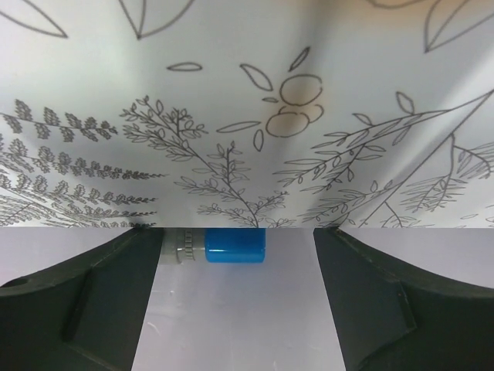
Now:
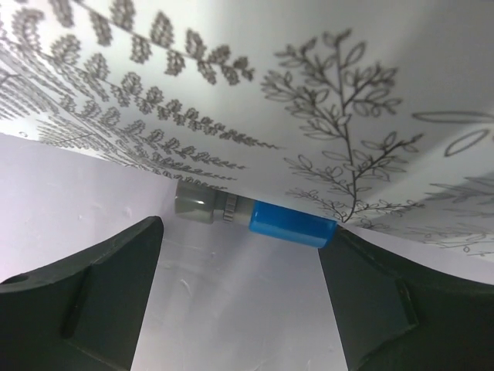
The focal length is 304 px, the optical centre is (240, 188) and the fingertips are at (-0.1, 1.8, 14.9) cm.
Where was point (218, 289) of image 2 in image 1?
[182, 322]
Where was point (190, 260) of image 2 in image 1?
[152, 303]
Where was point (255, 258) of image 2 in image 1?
[208, 285]
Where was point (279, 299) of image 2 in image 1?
[236, 315]
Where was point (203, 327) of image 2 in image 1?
[173, 357]
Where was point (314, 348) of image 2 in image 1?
[275, 350]
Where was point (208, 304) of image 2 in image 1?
[176, 338]
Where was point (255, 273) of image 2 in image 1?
[211, 299]
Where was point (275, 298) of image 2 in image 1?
[233, 315]
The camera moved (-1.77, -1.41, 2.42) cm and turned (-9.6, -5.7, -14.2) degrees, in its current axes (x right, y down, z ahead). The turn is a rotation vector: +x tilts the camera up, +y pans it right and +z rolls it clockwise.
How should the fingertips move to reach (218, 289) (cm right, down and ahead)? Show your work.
Match in image 1: (182, 322)
Lens distortion: small
Corrected for the turn = (182, 322) rotated by (9.6, 5.7, 14.2) degrees = (192, 250)
Disparity in y = 250 - 289 = -39 px
Pixels from centre = 250 - 188 = 62 px
Depth = (focal length * move down - pixels from centre * move ahead) / disparity = (304 * (-1.41) - 62 * 2.42) / (-39) = (-428.64 - 150.04) / (-39) = -578.68 / (-39) = 14.8 cm
Right of the camera = (x - centre x) * depth / focal length = (218 - 240) * 14.8 / 304 = -1.1 cm
Down from the camera = (y - centre y) * depth / focal length = (289 - 188) * 14.8 / 304 = 4.9 cm
Offset = (right, down, depth) - fingertips = (-1.1, 4.9, 14.8) - (-0.1, 1.8, 14.9) = (-1.0, 3.1, -0.1) cm
Between the fingers? no
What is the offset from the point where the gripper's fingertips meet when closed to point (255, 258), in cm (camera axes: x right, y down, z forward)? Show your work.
Match in image 1: (208, 285)
Lens distortion: small
Corrected for the turn = (208, 285) rotated by (9.6, 5.7, 14.2) degrees = (223, 225)
Disparity in y = 225 - 258 = -33 px
Pixels from centre = 225 - 188 = 37 px
Depth = (focal length * move down - pixels from centre * move ahead) / disparity = (304 * (-1.41) - 37 * 2.42) / (-33) = (-428.64 - 89.54) / (-33) = -518.18 / (-33) = 15.7 cm
Right of the camera = (x - centre x) * depth / focal length = (255 - 240) * 15.7 / 304 = 0.8 cm
Down from the camera = (y - centre y) * depth / focal length = (258 - 188) * 15.7 / 304 = 3.6 cm
Offset = (right, down, depth) - fingertips = (0.8, 3.6, 15.7) - (-0.1, 1.8, 14.9) = (0.9, 1.8, 0.8) cm
Between the fingers? maybe
